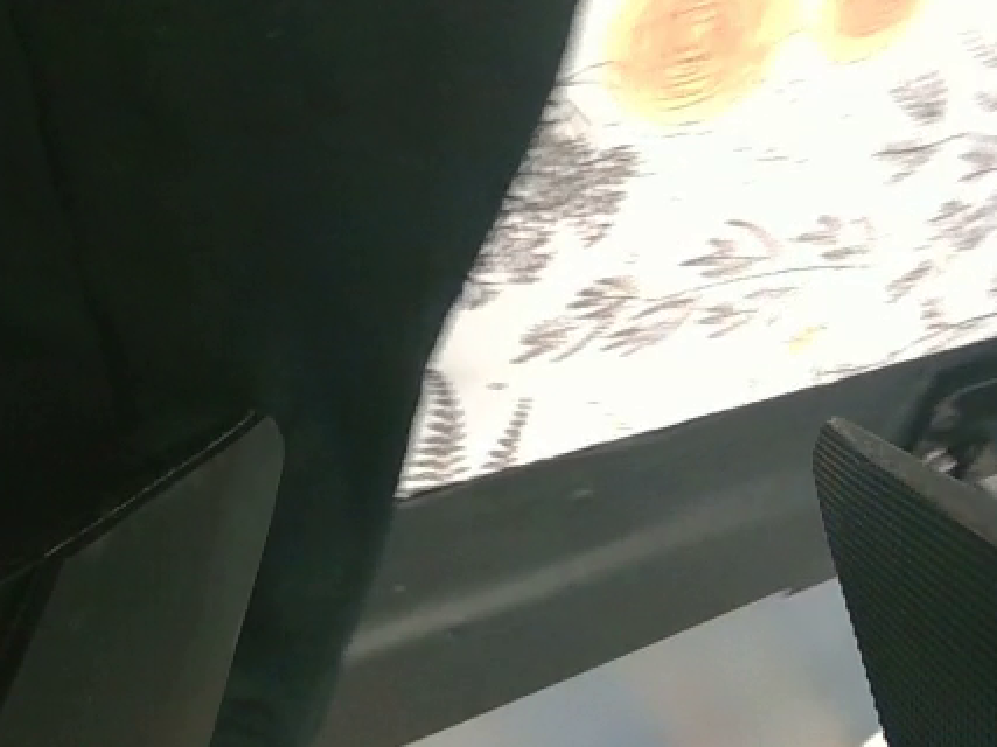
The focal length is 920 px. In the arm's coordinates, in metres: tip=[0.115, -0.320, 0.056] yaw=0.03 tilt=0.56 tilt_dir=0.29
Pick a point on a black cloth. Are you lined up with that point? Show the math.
Black cloth: pixel (194, 43)
Where the gripper would land: (448, 325)
Error right in the image: about -0.031 m
Error up in the image: about 0.063 m
Image right, in the arm's axes = (cos(yaw), sin(yaw)) = (cos(0.03), sin(0.03)) = (1.000, 0.030)
Image up, in the arm's axes = (-sin(yaw), cos(yaw)) = (-0.030, 1.000)
Move = error right * image right + error up * image up = -0.031 * (1.000, 0.030) + 0.063 * (-0.030, 1.000) = (-0.033, 0.062) m
New position = tip + move = (0.115, -0.320) + (-0.033, 0.062) = (0.082, -0.258) m
Length of the move = sqrt((-0.033)^2 + 0.062^2) = 0.070 m
Lined up (within 0.02 m)? 0.070 >= 0.02, so no
